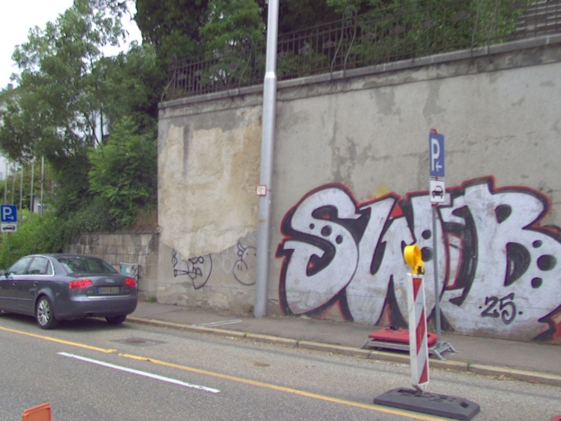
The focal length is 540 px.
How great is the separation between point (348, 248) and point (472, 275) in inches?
83.9

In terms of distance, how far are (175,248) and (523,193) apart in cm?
743

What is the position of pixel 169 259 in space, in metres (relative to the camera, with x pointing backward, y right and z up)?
(-12.75, -2.66, -1.14)

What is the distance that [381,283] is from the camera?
962 cm

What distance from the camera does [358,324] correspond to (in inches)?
384

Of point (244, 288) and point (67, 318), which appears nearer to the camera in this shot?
point (67, 318)

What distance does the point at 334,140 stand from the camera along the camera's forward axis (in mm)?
10218

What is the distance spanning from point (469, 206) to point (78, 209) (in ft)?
37.8

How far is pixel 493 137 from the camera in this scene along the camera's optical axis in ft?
28.6

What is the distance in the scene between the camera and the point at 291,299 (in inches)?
419

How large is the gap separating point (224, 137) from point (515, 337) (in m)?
6.69

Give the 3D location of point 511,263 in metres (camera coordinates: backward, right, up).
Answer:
(-8.64, 3.44, -0.79)

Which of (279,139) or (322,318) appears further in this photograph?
(279,139)

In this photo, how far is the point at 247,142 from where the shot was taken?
11.5 metres

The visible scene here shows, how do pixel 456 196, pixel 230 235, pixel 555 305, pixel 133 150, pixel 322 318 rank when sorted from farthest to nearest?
pixel 133 150, pixel 230 235, pixel 322 318, pixel 456 196, pixel 555 305

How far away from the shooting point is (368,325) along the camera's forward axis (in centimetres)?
969

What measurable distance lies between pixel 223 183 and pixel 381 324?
4.48 m

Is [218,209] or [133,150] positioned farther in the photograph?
[133,150]

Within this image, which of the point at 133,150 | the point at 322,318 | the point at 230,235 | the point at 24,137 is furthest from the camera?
the point at 24,137

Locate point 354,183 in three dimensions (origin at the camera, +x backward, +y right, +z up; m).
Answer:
(-9.93, 1.28, 0.47)

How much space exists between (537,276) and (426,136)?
266 cm

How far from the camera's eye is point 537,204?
8404mm

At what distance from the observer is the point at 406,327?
9365mm
